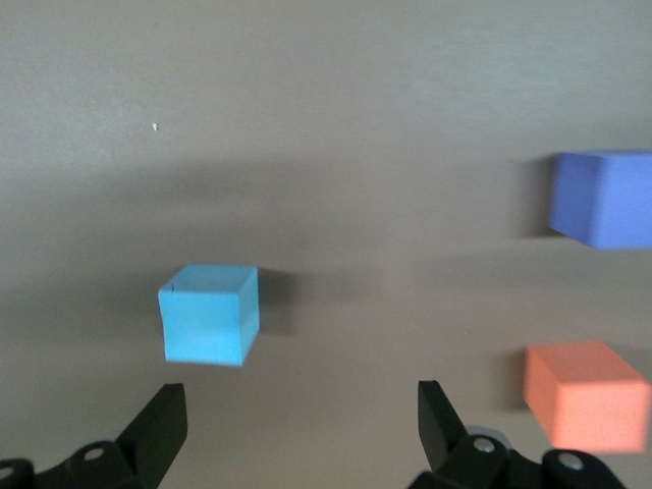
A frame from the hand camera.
- left-right and up-down from the gripper axis to the orange block at pixel 585,394 (centimeters; positive means right and down): 20.4, 6.6
- offset from gripper axis to the blue block at pixel 209,301 (centimeters; positive means right and down): -7.3, -0.7
